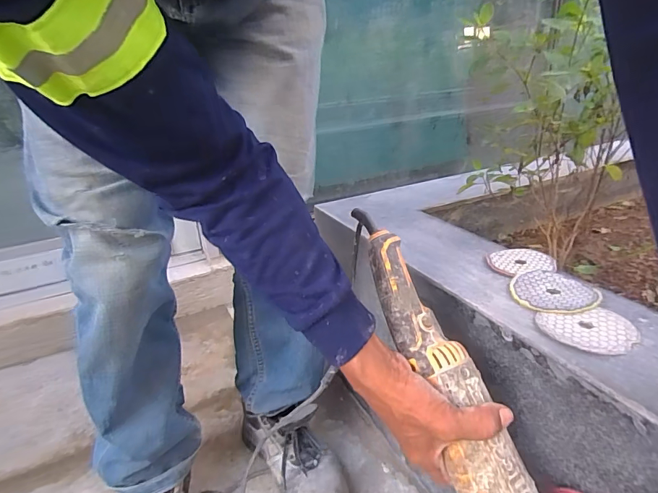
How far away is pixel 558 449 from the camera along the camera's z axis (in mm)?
393

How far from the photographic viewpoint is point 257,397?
0.675 m

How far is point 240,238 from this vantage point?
0.330 m

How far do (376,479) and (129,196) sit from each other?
60.3 centimetres

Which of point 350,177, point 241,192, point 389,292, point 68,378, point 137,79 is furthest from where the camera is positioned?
point 350,177

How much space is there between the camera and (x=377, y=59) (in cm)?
139.2

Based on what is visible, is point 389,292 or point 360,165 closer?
point 389,292

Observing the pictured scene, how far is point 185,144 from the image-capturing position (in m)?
0.277

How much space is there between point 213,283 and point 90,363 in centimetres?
75.4

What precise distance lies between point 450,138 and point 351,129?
39.4cm

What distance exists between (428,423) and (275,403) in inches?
15.51

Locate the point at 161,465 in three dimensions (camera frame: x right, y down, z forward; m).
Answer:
(-0.243, 0.318, 0.593)

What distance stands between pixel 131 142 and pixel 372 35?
4.368 ft

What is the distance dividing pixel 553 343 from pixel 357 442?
50.4 centimetres

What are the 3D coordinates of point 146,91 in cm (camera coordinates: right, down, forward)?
(-10.7, -9.1, 24.0)

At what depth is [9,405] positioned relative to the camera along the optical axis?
0.908 metres

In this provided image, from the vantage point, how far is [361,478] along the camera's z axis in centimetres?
71.1

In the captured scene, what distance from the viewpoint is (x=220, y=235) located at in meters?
0.332

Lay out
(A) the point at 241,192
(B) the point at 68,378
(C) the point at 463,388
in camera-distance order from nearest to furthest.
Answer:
(A) the point at 241,192
(C) the point at 463,388
(B) the point at 68,378

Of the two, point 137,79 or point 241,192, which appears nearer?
point 137,79

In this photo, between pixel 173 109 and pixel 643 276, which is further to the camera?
pixel 643 276

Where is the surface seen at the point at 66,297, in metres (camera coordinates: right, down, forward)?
(-0.725, 0.141, 1.127)

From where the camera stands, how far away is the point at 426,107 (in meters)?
1.399
